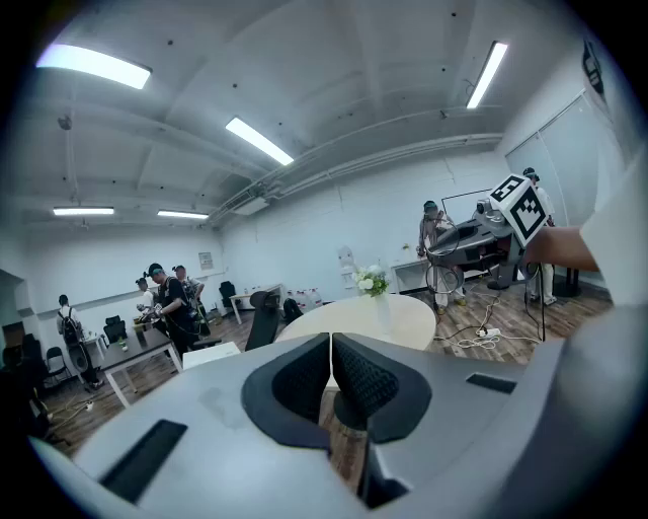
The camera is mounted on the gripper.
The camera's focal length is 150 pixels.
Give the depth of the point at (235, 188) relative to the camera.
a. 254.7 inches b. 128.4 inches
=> b
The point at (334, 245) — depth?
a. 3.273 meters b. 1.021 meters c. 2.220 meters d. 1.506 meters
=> a
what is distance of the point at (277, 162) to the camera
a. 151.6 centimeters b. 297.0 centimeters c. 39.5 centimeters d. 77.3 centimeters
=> b
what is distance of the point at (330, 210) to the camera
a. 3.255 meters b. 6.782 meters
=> a
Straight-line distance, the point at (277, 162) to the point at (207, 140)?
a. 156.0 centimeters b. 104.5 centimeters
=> a
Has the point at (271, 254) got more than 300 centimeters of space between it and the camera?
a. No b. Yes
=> b
